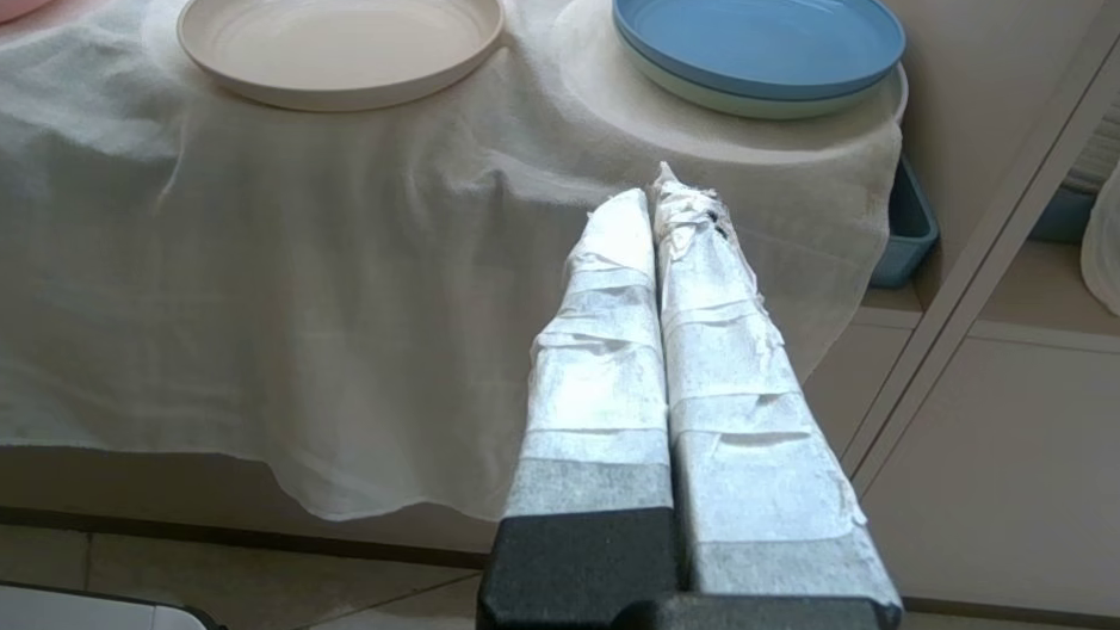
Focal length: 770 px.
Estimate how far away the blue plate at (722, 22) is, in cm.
50.2
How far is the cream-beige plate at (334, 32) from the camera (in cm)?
46.6
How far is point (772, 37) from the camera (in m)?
0.533
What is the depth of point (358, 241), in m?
0.452
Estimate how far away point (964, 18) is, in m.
0.463
